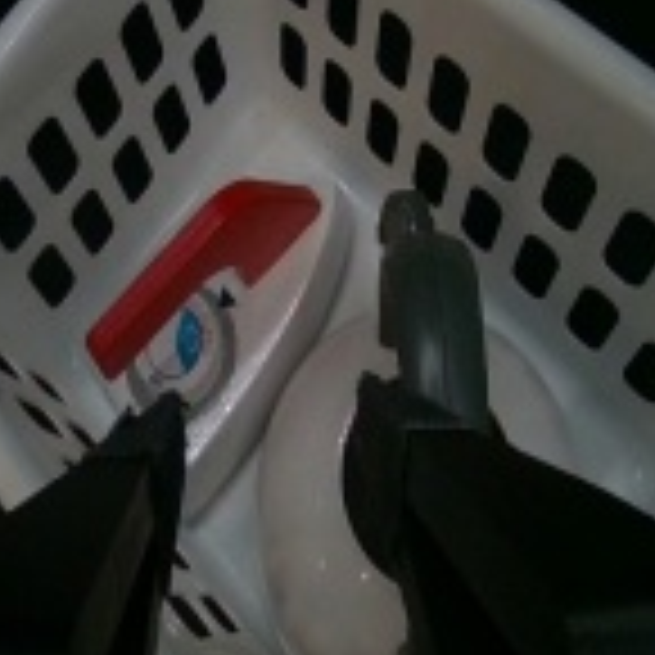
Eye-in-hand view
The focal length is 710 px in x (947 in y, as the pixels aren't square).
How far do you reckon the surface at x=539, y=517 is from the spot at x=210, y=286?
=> 20.2 cm
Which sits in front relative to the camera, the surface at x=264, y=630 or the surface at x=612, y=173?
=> The surface at x=612, y=173
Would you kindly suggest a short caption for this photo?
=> Gripper reaching into a basket with an iron
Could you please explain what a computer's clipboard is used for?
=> It temporarily holds copied or cut content so that it can be pasted elsewhere.
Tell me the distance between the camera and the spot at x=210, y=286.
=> 27.8 cm
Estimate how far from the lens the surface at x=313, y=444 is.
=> 23.3 cm
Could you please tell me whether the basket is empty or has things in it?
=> The basket has things in it.
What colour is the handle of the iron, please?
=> Red
